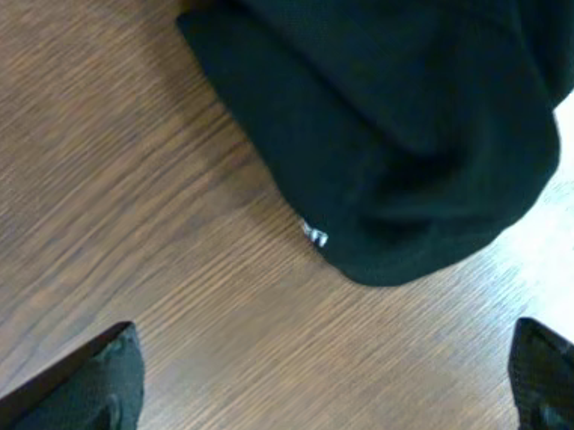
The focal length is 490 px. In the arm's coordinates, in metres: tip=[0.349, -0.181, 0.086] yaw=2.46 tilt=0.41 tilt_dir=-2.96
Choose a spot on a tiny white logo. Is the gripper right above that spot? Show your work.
Tiny white logo: pixel (320, 239)
Where the gripper would land: (259, 222)
Gap right in the picture ~ 0.018 m
Gap up in the picture ~ -0.002 m
Picture right, in the arm's axes = (cos(yaw), sin(yaw)) = (cos(2.46), sin(2.46)) = (-0.777, 0.630)
Picture up, in the arm's axes = (-sin(yaw), cos(yaw)) = (-0.630, -0.777)
Move = gap right * picture right + gap up * picture up = 0.018 * (-0.777, 0.630) + (-0.002) * (-0.630, -0.777) = (-0.013, 0.013) m
Goal = tip + move = (0.349, -0.181) + (-0.013, 0.013) = (0.336, -0.168) m
Distance to move = sqrt((-0.013)**2 + 0.013**2) = 0.018 m
Lined up (within 0.02 m)? 0.018 < 0.02, so yes
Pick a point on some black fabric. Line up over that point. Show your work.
Black fabric: pixel (396, 41)
Where the gripper would land: (259, 222)
Gap right in the picture ~ 0.040 m
Gap up in the picture ~ 0.066 m
Picture right, in the arm's axes = (cos(yaw), sin(yaw)) = (cos(2.46), sin(2.46)) = (-0.777, 0.630)
Picture up, in the arm's axes = (-sin(yaw), cos(yaw)) = (-0.630, -0.777)
Move = gap right * picture right + gap up * picture up = 0.040 * (-0.777, 0.630) + 0.066 * (-0.630, -0.777) = (-0.073, -0.026) m
Goal = tip + move = (0.349, -0.181) + (-0.073, -0.026) = (0.276, -0.207) m
Distance to move = sqrt((-0.073)**2 + (-0.026)**2) = 0.077 m
Lined up before moving (within 0.02 m)? 0.077 >= 0.02, so no
